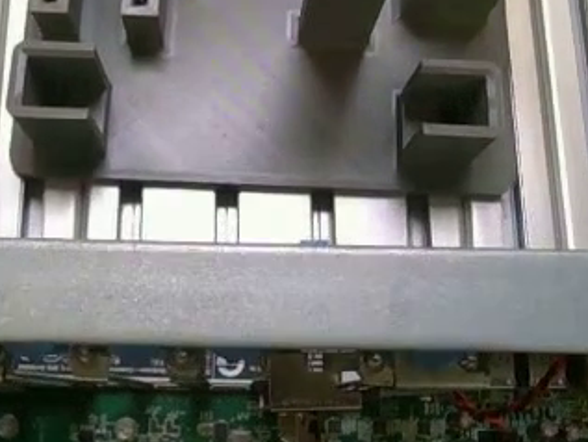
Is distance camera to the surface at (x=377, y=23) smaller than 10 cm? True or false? False.
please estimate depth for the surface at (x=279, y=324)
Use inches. 4.6 in.
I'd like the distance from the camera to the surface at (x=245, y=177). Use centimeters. 29.7 cm.
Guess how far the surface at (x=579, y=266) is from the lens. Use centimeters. 12.4 cm.
